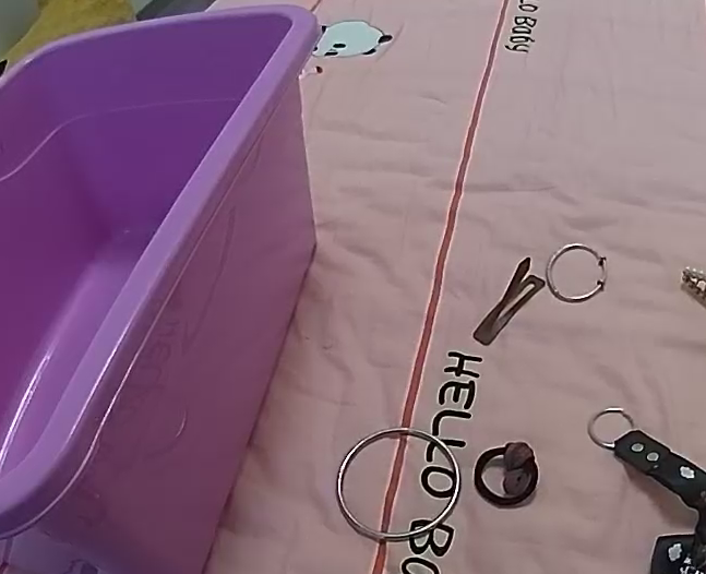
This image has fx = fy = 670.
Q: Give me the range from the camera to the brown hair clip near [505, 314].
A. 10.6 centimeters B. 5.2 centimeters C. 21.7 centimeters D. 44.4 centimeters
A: D
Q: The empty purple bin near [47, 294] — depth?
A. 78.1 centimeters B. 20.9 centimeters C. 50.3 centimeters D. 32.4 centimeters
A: C
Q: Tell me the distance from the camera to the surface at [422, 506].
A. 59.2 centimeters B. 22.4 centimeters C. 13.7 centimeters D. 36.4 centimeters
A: D
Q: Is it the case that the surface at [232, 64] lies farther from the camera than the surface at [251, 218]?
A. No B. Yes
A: B
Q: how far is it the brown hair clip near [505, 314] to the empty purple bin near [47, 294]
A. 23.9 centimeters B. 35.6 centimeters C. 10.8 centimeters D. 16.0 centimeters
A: B
